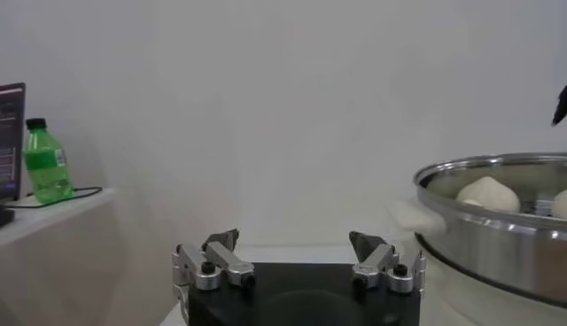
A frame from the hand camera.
which is deeper the green bottle @ (43, 164) or the bun @ (487, 193)
Reply in plain English.
That's the green bottle.
I want to know how far the steamer @ (496, 239) is from the camera. Reply in plain English.
That's 10.0 inches.
Sanity check: how long is the green bottle @ (43, 164) really? Reply in plain English.
around 6.6 inches
Could you work out the distance between the steamer @ (496, 239) and the bun @ (487, 193)? Reply in plain English.
Close to 6.8 inches.
